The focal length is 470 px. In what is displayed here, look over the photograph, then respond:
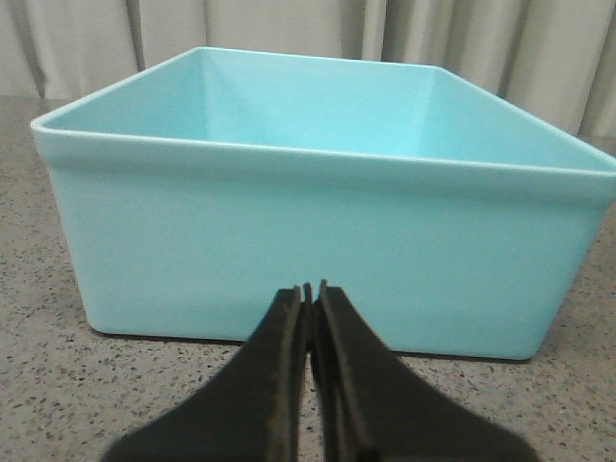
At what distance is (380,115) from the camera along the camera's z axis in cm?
47.9

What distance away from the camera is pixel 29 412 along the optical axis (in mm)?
185

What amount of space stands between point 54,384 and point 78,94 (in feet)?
1.801

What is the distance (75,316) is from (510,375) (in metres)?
0.213

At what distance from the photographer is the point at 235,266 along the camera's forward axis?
20.5 centimetres

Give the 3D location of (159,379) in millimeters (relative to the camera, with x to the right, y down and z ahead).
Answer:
(-64, 73, 205)

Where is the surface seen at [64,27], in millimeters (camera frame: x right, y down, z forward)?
(-316, -235, 614)

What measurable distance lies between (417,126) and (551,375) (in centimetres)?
30.1

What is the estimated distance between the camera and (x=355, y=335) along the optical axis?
9.3 cm

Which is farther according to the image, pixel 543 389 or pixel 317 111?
pixel 317 111

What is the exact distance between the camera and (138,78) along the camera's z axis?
290 millimetres

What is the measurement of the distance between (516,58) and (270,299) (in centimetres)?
62.3

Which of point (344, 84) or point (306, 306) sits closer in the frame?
point (306, 306)

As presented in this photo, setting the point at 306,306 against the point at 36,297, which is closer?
the point at 306,306

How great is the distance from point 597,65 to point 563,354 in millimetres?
571

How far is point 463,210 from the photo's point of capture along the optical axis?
18.9 cm

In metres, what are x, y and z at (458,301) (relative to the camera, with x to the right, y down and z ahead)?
(0.067, 0.041, 0.211)

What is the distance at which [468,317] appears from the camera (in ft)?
0.706

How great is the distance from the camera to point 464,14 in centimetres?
65.9

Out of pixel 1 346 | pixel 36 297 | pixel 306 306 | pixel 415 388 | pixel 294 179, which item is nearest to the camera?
pixel 415 388

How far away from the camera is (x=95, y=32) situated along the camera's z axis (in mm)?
604

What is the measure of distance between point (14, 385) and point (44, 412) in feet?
0.074

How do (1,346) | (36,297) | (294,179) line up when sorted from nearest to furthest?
(294,179) → (1,346) → (36,297)
